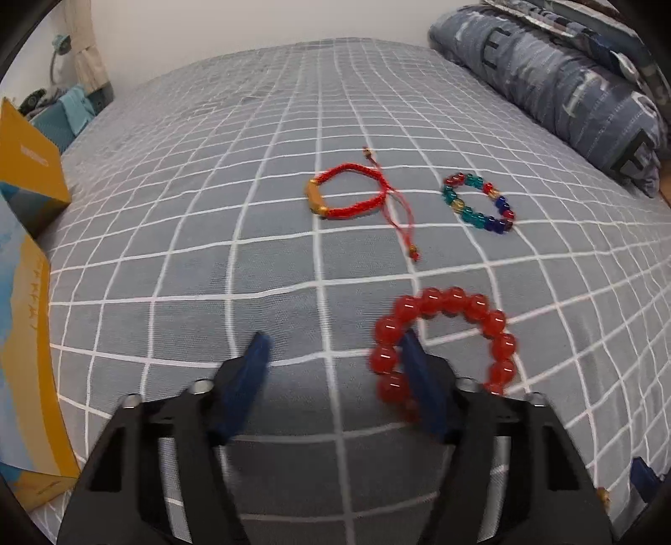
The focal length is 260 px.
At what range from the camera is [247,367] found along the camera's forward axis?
0.278 feet

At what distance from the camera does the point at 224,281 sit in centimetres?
13.2

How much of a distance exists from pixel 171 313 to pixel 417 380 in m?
0.126

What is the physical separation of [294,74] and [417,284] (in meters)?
0.653

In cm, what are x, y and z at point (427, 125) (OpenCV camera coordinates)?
(12.2, -19.5, 27.9)

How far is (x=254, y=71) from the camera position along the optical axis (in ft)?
1.829

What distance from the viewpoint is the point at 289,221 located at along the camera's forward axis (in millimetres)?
159

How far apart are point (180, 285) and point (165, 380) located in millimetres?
56

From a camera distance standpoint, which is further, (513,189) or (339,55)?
(339,55)

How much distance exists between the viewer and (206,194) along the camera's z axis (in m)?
0.187

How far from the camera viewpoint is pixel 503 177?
20.2 centimetres

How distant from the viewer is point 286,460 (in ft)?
0.271

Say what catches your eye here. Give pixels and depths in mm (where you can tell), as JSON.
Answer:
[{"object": "plain white wall", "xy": [251, 25]}, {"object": "pale curtain", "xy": [90, 45]}, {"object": "bed", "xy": [251, 176], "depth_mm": 199}, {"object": "red beads", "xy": [444, 348], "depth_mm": 111}]

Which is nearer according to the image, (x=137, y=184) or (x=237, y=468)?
(x=237, y=468)

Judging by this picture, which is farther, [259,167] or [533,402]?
[259,167]

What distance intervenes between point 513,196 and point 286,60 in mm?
787

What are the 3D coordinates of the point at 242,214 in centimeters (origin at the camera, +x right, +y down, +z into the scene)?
(-6.3, -4.1, 16.6)

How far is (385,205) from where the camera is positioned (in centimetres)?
16.7
